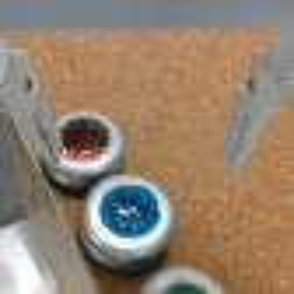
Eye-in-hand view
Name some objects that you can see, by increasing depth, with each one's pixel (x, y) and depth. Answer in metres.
silver jar with blue top: [127, 222]; 0.258 m
silver jar with red top: [92, 145]; 0.300 m

